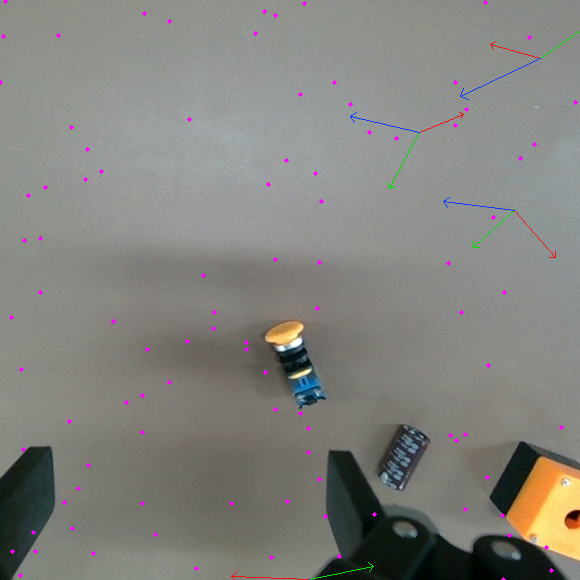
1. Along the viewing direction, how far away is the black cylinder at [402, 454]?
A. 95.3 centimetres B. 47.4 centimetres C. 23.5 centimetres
B. 47.4 centimetres
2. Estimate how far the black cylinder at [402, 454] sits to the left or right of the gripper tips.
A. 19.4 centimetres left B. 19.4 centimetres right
B. 19.4 centimetres right
